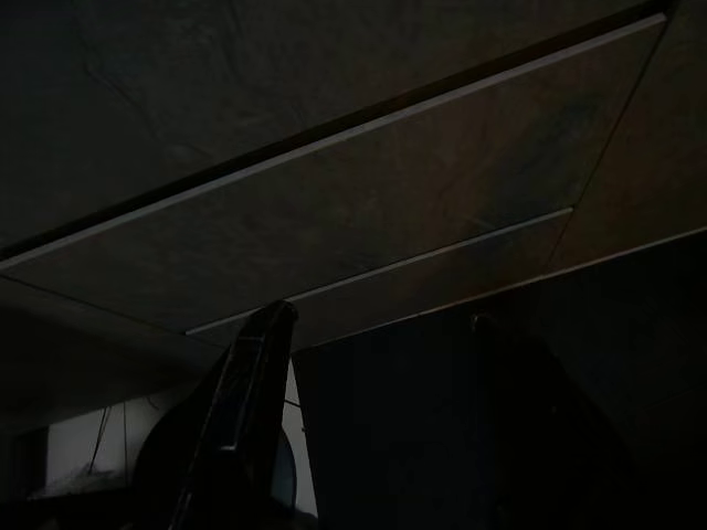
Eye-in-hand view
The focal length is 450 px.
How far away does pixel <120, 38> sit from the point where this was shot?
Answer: 198 millimeters
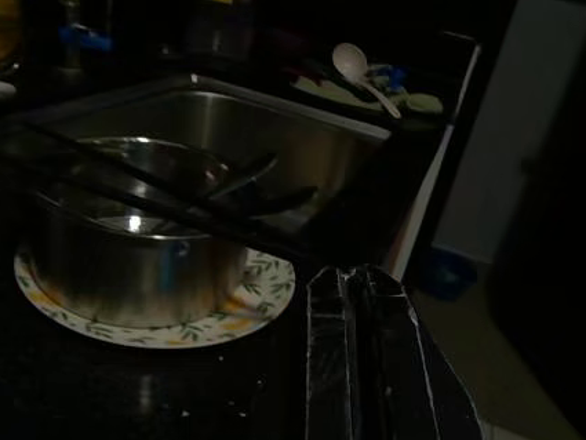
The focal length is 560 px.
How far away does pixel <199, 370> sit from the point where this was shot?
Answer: 324 millimeters
